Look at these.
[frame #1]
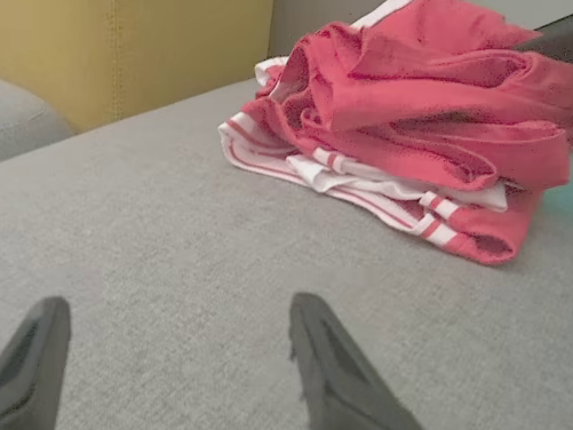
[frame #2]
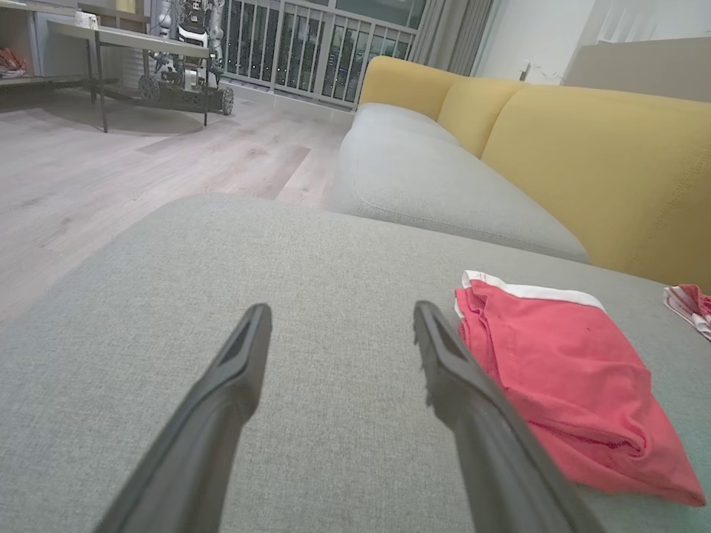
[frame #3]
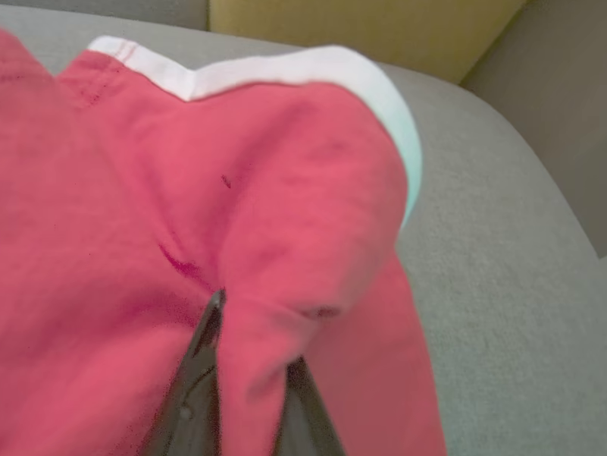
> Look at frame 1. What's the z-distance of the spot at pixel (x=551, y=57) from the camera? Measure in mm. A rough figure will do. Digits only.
340
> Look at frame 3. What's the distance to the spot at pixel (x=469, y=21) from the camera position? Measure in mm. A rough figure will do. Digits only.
404
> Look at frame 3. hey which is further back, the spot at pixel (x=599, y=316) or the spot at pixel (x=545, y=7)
spot at pixel (x=545, y=7)
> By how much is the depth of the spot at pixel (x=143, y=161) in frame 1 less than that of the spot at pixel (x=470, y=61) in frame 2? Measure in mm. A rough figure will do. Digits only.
3209
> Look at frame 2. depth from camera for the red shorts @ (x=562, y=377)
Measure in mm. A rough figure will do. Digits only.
246
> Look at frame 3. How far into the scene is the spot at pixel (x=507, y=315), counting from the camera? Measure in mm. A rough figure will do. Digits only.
215
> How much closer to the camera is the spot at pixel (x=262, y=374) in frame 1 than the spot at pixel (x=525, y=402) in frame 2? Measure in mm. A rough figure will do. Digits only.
37
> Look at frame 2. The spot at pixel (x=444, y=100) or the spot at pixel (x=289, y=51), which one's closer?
spot at pixel (x=444, y=100)
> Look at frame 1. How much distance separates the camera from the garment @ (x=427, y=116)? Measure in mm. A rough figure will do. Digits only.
297
